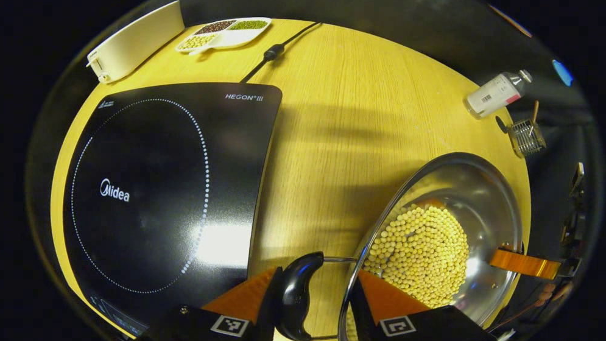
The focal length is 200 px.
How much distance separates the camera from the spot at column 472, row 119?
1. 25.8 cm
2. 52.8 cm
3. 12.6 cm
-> 1
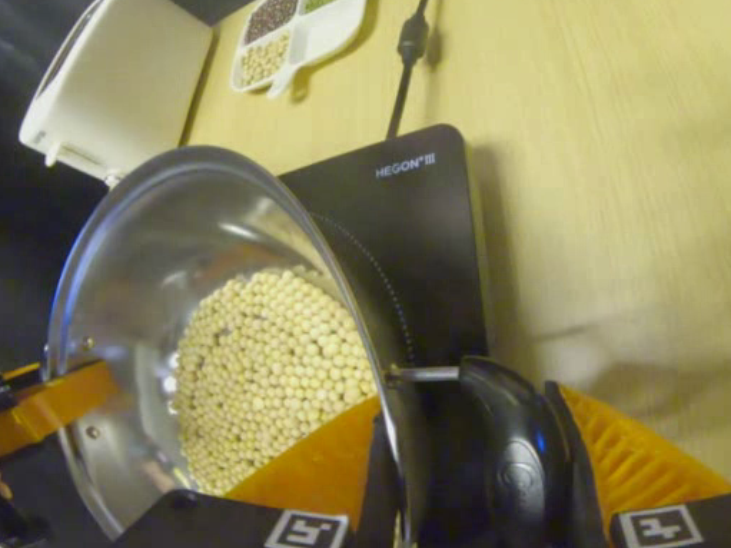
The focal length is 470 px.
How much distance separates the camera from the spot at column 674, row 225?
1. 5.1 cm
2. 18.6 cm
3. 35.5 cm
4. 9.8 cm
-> 2
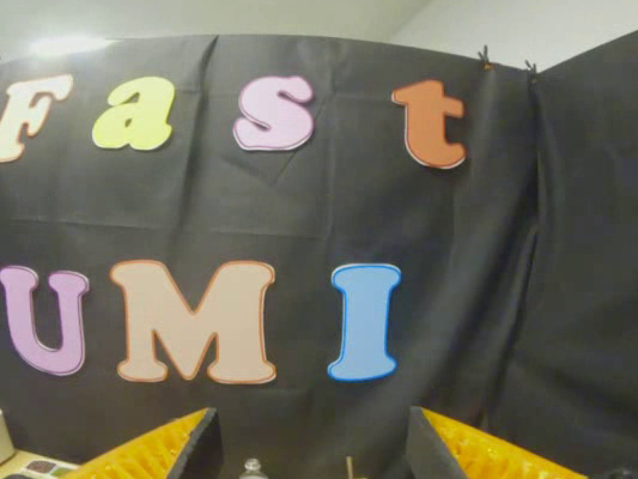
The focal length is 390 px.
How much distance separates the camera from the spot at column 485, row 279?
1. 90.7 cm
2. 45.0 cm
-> 1
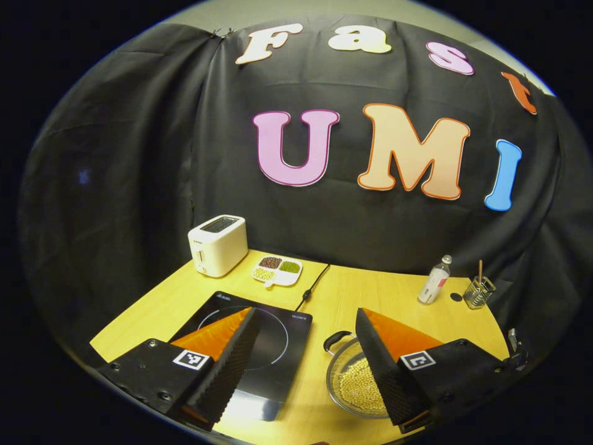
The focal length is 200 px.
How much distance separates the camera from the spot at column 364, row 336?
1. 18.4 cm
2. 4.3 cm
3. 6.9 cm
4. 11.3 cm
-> 4
